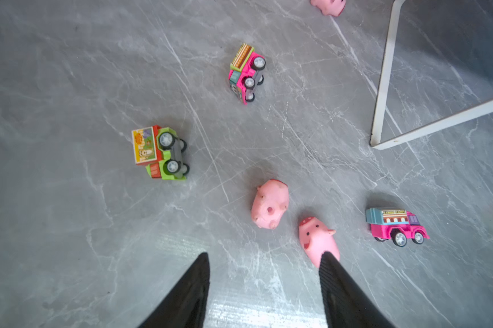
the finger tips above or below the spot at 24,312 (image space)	above
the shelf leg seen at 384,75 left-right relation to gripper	right
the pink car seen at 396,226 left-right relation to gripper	right
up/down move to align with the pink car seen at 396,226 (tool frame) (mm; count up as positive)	-59
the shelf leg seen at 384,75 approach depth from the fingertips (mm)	199
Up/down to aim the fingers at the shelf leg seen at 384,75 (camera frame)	up
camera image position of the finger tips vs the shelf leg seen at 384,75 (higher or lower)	lower
